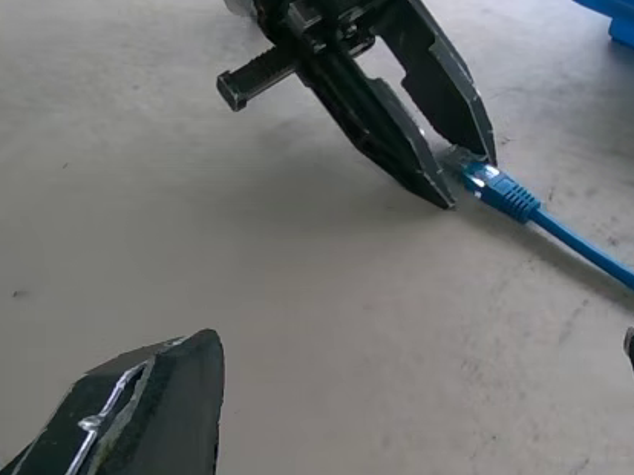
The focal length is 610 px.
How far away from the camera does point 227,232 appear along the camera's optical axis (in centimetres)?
22.4

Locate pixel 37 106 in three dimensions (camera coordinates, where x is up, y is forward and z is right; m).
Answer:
(0.057, 0.279, -0.123)

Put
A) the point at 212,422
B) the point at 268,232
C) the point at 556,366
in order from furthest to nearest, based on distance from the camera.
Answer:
the point at 268,232 → the point at 556,366 → the point at 212,422

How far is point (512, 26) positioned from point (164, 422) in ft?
0.93

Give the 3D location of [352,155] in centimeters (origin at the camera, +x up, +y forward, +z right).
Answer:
(3.2, 24.5, 1.5)

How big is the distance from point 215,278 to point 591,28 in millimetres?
224

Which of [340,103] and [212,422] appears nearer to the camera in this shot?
[212,422]

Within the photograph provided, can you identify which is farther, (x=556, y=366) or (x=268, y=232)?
(x=268, y=232)

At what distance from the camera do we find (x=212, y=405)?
9.4 centimetres

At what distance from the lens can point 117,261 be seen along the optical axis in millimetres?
219

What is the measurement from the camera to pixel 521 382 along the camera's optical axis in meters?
0.18

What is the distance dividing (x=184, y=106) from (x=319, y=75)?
0.07 metres

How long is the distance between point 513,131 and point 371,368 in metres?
0.13

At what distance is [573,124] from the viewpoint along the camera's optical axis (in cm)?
25.5

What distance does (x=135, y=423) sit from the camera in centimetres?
6.9

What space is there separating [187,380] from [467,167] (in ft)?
0.58

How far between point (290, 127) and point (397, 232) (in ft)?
0.23

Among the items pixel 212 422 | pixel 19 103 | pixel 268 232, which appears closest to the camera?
pixel 212 422

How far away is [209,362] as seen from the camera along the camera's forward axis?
3.72 inches

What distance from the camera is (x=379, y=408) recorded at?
17.5 cm

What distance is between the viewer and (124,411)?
70mm

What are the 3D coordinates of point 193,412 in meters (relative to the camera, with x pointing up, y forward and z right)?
(-0.025, 0.085, -0.017)

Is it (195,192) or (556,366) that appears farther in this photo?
(195,192)
